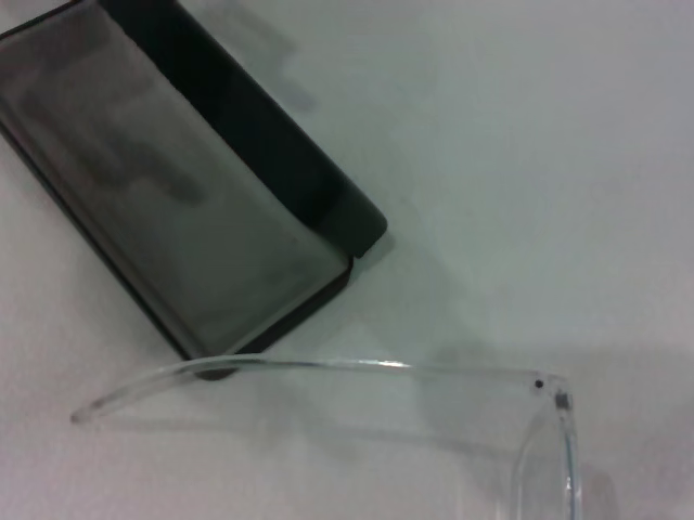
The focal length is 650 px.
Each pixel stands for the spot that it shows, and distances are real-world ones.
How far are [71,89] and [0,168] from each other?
0.044 meters

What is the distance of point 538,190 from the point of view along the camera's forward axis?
0.290 m

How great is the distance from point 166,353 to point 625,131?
0.750 feet

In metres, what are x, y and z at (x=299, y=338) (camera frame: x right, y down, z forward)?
(-0.020, 0.029, 0.246)

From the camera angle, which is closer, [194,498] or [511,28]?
[194,498]

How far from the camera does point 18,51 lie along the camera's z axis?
0.924ft

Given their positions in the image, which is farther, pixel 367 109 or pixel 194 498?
pixel 367 109

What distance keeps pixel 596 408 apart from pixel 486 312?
54mm

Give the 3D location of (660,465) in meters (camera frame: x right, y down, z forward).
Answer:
(0.113, 0.075, 0.244)

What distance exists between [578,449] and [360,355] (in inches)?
3.39

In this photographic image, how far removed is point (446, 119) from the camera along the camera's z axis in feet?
0.983

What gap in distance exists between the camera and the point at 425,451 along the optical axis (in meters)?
0.234

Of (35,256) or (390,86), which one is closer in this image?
(35,256)

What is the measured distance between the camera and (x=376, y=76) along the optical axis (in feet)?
1.001

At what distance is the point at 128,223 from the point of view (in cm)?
25.4

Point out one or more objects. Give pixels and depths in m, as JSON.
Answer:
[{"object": "case", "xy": [184, 228], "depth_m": 0.257}]

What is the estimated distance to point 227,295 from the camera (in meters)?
0.247

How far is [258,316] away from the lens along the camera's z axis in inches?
9.66
